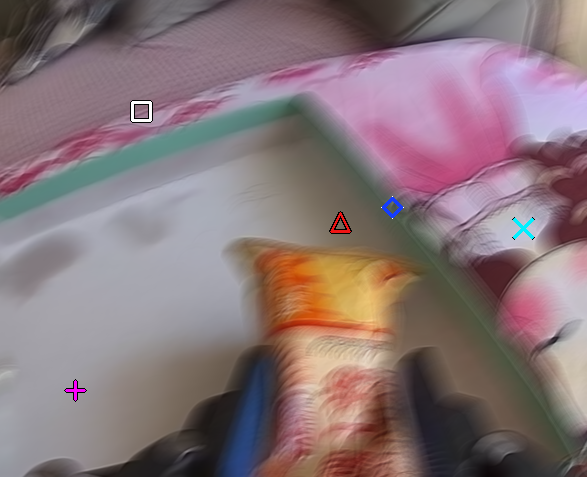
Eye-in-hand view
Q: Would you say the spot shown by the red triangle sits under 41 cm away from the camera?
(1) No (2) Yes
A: 2
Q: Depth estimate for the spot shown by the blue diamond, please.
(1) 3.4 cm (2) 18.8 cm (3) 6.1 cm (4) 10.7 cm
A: 2
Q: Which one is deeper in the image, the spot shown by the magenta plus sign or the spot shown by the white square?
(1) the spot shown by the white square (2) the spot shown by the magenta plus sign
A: 1
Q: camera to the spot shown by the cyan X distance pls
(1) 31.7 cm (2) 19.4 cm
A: 2
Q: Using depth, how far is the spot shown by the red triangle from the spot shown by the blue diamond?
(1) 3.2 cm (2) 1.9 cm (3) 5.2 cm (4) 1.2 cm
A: 1
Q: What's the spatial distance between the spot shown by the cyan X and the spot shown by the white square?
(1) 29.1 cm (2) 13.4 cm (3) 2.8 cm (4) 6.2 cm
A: 1
